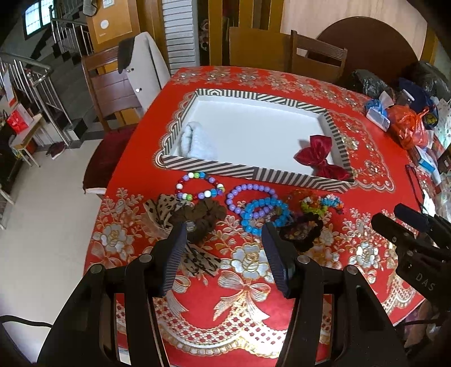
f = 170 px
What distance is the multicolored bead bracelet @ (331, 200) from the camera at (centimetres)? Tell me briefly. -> The depth of the multicolored bead bracelet @ (331, 200) is 24.6 centimetres.
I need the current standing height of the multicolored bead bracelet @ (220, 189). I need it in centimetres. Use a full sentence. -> In this pose, the height of the multicolored bead bracelet @ (220, 189) is 2.4 centimetres.
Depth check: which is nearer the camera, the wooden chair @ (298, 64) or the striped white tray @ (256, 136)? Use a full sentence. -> Looking at the wooden chair @ (298, 64) and the striped white tray @ (256, 136), what sits nearer the lens is the striped white tray.
